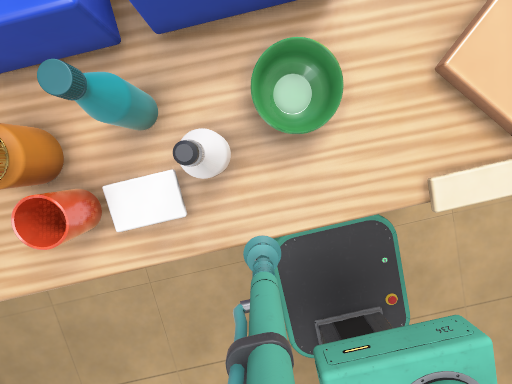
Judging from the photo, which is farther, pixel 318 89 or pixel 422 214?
pixel 422 214

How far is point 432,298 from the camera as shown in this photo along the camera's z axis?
4.263 feet

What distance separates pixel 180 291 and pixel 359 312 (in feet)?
2.69

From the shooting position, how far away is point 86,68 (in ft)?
1.32

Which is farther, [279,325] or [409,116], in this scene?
[409,116]

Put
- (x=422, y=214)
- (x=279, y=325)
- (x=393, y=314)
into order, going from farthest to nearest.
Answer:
(x=422, y=214) → (x=393, y=314) → (x=279, y=325)

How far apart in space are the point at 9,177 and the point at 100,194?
11.3cm

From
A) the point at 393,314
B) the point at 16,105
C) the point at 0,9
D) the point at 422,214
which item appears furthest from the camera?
the point at 422,214

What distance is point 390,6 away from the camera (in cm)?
39.5

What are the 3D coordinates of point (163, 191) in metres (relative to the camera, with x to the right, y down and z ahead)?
(-0.149, -0.001, 0.417)

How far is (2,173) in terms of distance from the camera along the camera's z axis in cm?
32.7

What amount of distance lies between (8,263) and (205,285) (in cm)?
91.4

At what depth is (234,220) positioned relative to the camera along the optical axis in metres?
0.44

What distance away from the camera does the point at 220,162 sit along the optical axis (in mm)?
349

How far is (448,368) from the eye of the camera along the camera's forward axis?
44.9cm

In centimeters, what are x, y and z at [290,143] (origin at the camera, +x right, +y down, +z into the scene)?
(5.6, -7.9, 42.1)

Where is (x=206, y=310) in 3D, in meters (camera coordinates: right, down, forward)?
(-0.247, 0.590, 1.291)

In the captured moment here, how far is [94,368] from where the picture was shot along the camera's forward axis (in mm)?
1325

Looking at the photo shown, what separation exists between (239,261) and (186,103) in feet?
3.19

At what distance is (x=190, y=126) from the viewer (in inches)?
16.35

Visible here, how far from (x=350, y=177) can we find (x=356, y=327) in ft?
2.51

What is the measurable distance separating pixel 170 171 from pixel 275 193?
0.17 metres

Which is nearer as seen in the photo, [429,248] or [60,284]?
[60,284]
